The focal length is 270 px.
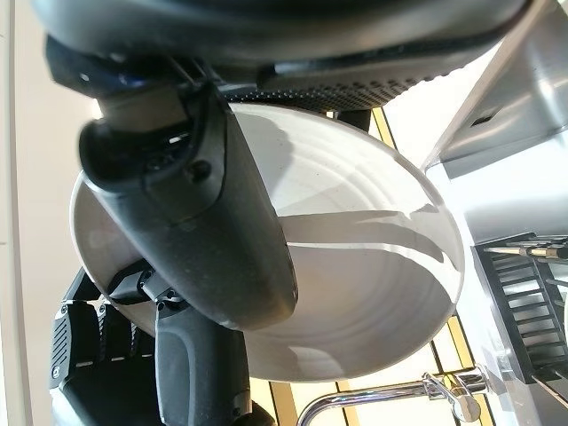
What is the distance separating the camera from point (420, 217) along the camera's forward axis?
4.32 inches

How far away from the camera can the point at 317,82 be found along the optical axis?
5.7 centimetres

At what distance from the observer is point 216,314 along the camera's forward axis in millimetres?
78

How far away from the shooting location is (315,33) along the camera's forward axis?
0.142 ft

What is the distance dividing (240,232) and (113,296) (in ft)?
0.360

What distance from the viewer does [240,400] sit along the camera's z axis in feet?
0.322

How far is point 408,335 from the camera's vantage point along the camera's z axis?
0.144 meters

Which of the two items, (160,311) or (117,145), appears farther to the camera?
(160,311)

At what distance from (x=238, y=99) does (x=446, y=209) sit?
84 mm

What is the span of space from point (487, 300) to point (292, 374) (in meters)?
0.449

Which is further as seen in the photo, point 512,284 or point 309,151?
point 512,284

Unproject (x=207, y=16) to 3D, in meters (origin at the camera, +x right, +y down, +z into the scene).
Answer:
(-0.011, -0.031, 0.040)

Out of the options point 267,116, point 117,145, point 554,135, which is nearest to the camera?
point 117,145

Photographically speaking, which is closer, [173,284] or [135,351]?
[173,284]

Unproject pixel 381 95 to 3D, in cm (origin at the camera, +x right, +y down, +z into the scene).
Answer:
(2.6, -3.4, 7.1)

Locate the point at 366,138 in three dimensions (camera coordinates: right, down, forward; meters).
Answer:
(0.028, -0.028, 0.089)

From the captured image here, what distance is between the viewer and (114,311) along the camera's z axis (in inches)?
5.68

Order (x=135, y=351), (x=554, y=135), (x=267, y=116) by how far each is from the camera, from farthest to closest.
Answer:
(x=554, y=135) → (x=135, y=351) → (x=267, y=116)

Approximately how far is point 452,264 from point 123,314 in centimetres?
16.3

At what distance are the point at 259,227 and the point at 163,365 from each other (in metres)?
0.068

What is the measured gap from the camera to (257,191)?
67 millimetres

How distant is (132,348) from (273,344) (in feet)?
0.276

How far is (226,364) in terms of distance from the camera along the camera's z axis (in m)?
0.095
